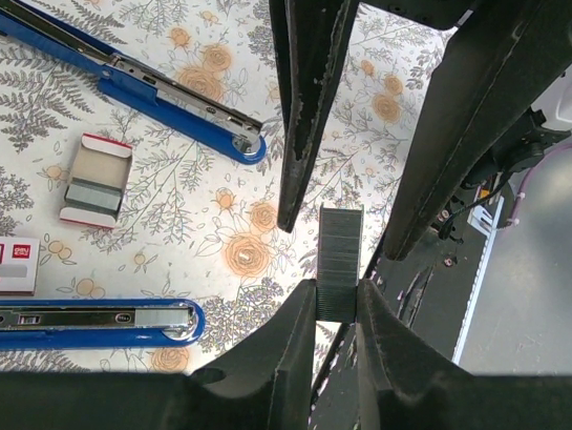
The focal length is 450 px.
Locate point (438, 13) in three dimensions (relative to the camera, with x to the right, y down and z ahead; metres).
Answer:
(0.048, -0.064, 0.139)

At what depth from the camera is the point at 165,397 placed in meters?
0.033

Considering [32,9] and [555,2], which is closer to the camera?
[555,2]

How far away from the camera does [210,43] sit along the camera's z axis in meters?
0.474

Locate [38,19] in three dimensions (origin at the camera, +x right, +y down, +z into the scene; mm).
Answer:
(-194, -155, 386)

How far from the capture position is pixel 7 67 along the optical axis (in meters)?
0.391

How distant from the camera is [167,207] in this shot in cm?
39.7

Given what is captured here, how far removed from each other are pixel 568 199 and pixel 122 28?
60.8cm

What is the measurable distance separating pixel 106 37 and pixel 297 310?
1.335ft

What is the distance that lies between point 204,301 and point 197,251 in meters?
0.042

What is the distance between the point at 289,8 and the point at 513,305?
506mm

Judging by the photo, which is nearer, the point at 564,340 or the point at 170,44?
the point at 170,44

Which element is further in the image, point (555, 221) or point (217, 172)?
point (555, 221)

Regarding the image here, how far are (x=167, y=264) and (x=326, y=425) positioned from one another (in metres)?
0.190

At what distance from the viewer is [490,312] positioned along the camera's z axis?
19.08 inches

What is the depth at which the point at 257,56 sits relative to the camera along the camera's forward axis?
1.610 feet

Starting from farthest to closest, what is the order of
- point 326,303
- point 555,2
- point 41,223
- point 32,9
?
point 32,9, point 41,223, point 326,303, point 555,2

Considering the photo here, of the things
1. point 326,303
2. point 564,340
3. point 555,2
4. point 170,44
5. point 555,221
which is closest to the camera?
point 555,2

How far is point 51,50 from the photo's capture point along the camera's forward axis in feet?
1.289

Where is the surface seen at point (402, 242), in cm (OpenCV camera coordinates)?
(3.4, 0.8, 12.9)

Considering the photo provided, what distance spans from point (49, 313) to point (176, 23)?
0.299m

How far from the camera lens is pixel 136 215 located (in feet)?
1.265

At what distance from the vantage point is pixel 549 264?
55.0 cm
